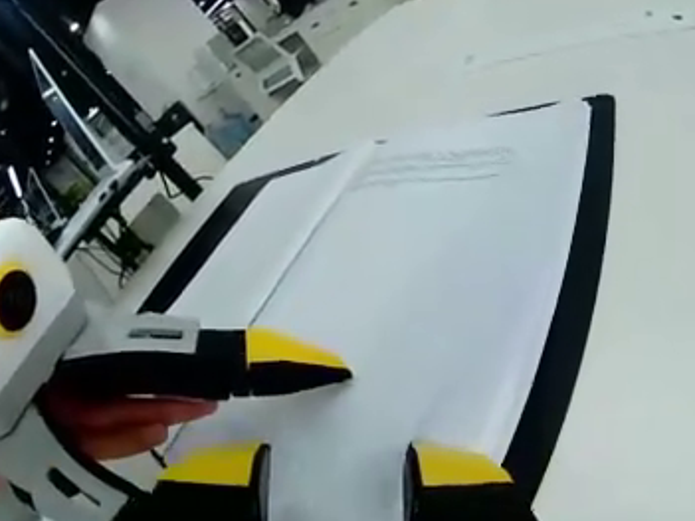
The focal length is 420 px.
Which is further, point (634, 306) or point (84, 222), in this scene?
point (84, 222)

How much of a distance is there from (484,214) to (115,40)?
4.780 m

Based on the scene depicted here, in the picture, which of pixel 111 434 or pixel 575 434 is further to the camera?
pixel 111 434

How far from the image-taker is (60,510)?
0.327ft

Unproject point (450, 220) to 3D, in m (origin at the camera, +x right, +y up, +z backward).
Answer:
(0.058, 0.022, -0.230)

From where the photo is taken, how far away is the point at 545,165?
8.42 inches

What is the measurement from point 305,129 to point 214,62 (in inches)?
140.59

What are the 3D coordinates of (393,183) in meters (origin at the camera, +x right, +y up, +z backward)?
(0.033, 0.055, -0.294)

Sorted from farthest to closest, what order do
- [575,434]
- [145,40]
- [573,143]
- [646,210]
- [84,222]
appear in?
[145,40] → [84,222] → [573,143] → [646,210] → [575,434]

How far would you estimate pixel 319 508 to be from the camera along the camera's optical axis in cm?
14.5

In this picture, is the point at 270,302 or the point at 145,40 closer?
the point at 270,302

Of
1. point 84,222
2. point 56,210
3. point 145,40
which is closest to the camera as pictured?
point 84,222

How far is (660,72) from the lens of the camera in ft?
0.684

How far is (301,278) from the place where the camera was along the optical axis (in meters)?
0.280

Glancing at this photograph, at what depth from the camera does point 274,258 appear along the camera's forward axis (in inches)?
13.24

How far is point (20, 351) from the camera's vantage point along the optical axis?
0.114 metres

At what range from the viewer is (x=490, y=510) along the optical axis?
0.245 ft

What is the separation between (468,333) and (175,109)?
14.725ft

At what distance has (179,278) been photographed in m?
0.459

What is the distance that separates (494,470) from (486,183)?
0.590ft

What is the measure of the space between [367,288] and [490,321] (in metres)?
0.082

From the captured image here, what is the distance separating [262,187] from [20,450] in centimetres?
42.3

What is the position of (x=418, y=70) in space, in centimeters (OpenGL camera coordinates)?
(9.0, 23.5, -47.4)
